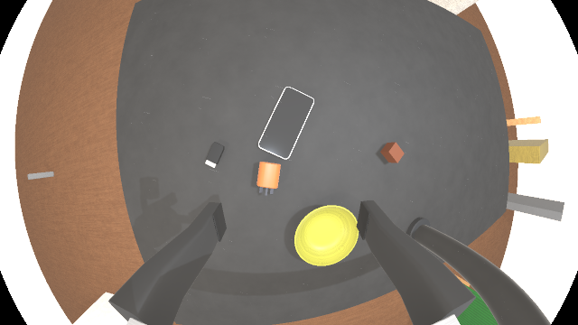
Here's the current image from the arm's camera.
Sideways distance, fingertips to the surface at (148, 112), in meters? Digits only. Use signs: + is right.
-0.335
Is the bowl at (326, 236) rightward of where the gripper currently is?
yes
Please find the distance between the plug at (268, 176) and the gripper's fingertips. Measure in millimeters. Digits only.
250
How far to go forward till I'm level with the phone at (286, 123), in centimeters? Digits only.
29.6
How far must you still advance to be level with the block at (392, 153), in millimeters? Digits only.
281
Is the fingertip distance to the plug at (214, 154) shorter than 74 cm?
yes
